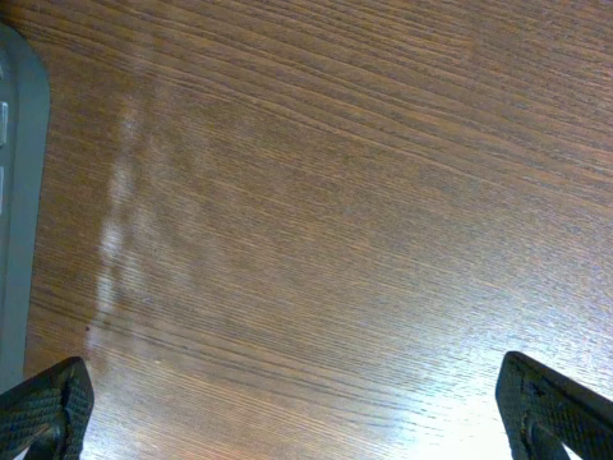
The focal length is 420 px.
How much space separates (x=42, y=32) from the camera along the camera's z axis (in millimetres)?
226

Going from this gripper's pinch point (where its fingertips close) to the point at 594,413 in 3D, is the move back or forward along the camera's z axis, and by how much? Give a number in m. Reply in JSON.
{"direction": "back", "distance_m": 0.027}

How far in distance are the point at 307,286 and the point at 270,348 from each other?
0.161 ft

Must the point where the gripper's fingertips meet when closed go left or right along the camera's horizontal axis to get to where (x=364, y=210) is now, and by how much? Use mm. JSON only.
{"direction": "right", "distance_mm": 35}

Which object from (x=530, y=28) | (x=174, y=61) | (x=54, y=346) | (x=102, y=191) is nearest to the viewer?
(x=530, y=28)

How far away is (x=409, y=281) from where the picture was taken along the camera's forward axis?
0.239m

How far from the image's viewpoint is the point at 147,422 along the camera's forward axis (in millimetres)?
289

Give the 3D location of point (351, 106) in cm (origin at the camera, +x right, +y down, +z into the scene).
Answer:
(2.4, -6.4, 21.8)

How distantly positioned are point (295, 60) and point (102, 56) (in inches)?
4.24

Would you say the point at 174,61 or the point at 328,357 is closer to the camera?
the point at 174,61

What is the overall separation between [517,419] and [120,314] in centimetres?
24.7

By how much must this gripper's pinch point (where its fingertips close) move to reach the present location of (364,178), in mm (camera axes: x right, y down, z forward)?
(34, -62, 132)

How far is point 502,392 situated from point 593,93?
0.178 m

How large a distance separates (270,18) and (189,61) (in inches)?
1.92

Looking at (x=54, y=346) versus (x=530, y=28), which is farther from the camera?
(x=54, y=346)

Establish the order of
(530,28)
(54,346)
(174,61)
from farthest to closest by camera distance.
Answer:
(54,346), (174,61), (530,28)

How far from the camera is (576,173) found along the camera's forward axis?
0.214 metres

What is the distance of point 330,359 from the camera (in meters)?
0.259

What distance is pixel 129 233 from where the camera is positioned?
25.2 cm

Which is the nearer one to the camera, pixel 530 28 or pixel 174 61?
pixel 530 28

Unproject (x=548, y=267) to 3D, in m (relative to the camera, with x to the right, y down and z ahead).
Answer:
(0.132, 0.021, 0.228)

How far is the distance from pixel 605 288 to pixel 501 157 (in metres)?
0.094

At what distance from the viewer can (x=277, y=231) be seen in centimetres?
24.1

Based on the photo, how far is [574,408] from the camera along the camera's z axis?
0.233ft

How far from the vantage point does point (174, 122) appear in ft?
0.757

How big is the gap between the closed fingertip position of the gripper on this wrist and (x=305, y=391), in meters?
0.186

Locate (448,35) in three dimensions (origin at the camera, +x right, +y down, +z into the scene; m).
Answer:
(0.070, -0.096, 0.204)
